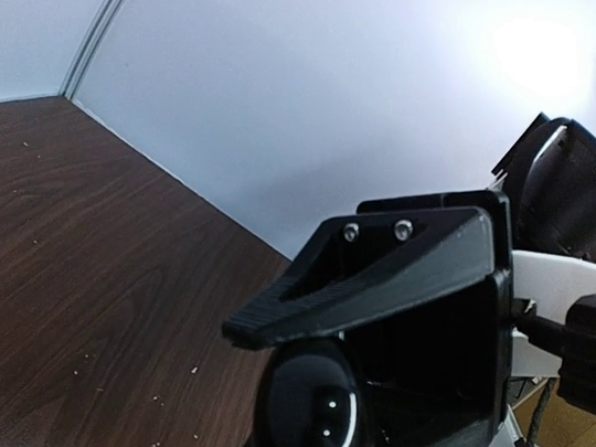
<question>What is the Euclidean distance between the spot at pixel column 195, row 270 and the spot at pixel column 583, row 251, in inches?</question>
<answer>17.4 inches</answer>
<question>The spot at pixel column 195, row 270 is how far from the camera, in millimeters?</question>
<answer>487 millimeters</answer>
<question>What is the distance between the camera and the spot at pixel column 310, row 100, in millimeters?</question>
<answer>661 millimeters</answer>
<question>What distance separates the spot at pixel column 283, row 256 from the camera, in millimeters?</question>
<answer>691 millimeters</answer>
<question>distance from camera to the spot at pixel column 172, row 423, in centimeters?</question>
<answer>28.0 centimeters</answer>
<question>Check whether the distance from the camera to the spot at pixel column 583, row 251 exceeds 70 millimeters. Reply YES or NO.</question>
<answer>YES</answer>
